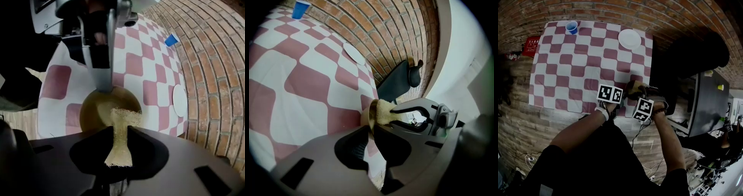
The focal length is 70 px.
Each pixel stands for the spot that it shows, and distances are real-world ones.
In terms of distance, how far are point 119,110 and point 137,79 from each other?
0.134m

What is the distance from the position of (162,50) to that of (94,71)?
41.7 centimetres

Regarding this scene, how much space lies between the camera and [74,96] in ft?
0.488

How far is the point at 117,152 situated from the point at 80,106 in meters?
0.126

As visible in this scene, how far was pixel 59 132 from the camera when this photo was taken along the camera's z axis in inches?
4.99

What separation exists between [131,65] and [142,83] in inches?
2.77

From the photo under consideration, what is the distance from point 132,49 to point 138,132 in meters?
0.273

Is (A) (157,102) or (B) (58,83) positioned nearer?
(B) (58,83)

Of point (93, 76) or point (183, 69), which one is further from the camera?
point (183, 69)

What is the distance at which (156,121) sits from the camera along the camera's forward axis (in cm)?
23.3

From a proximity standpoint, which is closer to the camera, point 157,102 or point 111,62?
point 111,62

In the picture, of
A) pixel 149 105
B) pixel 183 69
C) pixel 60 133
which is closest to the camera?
pixel 60 133

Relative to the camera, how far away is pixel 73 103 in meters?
0.147

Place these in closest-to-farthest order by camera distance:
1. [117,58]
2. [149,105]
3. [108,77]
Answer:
[108,77], [117,58], [149,105]

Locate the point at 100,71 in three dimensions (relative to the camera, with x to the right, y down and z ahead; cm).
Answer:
(-2.6, -3.2, 7.9)

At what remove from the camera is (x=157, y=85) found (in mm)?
255

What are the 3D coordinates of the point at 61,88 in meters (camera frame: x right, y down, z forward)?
(-0.147, -0.022, 0.138)

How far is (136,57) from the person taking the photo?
232mm

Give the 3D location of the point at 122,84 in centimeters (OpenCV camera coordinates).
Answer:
(0.1, -3.8, 20.0)

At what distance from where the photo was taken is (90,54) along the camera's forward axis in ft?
0.204

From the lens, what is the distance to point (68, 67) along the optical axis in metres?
0.147

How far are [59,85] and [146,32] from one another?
462 mm

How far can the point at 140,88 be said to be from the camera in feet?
0.727
